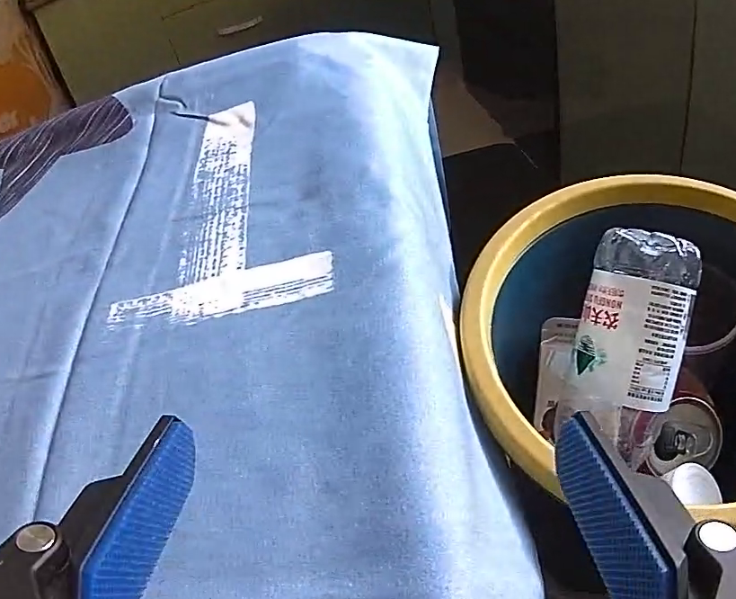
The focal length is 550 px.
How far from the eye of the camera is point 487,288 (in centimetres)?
28.8

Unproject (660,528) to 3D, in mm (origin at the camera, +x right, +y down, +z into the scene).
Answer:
(46, 36, 73)

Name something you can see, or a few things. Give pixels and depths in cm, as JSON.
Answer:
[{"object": "plastic bottle", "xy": [639, 321], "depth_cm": 26.4}, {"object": "can", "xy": [688, 438], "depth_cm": 29.0}]

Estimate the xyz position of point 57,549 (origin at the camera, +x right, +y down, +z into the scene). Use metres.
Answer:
(-0.047, 0.038, 0.068)

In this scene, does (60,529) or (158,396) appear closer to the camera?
(60,529)

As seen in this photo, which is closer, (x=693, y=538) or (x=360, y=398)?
(x=693, y=538)

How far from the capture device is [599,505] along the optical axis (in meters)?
0.090

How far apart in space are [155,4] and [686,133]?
1.583 metres

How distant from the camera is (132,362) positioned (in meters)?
0.240

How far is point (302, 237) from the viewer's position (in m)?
0.274

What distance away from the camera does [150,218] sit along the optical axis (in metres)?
0.321

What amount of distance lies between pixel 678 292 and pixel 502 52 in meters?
1.184

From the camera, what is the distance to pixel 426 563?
15.4cm

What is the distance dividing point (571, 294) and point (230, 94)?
291 mm

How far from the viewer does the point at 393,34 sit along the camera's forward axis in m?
1.749

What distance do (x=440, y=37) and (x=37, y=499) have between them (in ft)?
6.061

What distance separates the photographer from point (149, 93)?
424mm

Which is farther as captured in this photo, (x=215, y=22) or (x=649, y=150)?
(x=215, y=22)
